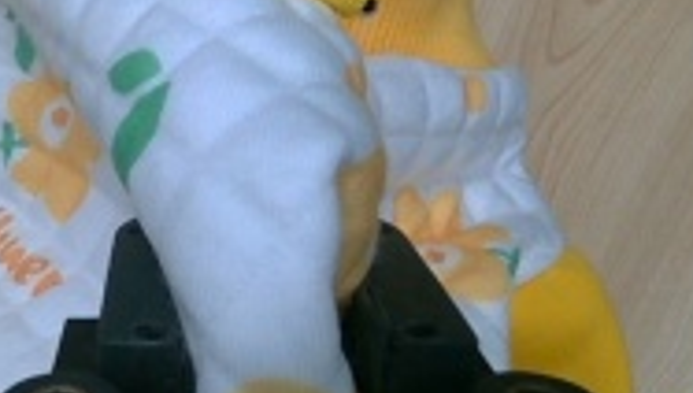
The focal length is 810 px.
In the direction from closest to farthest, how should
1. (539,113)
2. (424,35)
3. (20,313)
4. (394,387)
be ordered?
(394,387), (20,313), (424,35), (539,113)

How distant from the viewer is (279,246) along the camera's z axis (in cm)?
7.8

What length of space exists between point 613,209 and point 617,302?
3.2 centimetres

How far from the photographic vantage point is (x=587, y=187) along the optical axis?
0.301m

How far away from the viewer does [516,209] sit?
0.150 meters

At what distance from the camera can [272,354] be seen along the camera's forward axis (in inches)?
3.03

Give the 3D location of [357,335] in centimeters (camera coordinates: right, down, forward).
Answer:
(0.1, 1.5, 8.9)

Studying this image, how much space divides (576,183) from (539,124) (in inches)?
0.95

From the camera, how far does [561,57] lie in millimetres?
313

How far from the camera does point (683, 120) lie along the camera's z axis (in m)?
0.312

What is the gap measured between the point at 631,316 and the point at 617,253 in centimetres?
2.1

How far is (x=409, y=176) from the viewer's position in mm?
139

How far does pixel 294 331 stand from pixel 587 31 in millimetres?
265

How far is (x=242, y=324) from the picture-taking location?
7.7 cm

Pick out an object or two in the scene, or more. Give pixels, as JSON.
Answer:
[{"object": "garment", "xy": [220, 157]}]

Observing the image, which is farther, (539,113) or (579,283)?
(539,113)

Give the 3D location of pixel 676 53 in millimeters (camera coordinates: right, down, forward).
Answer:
(114, -50, 319)

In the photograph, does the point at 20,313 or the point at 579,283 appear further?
the point at 579,283
